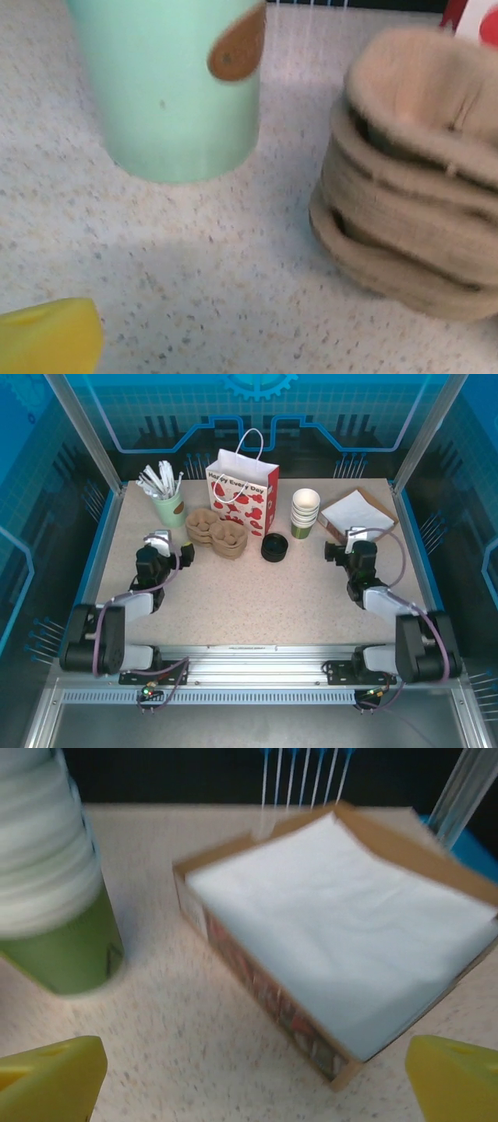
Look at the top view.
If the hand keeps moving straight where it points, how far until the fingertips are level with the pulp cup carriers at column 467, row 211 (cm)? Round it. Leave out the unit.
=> 6
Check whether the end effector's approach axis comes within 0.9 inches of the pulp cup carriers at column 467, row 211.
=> No
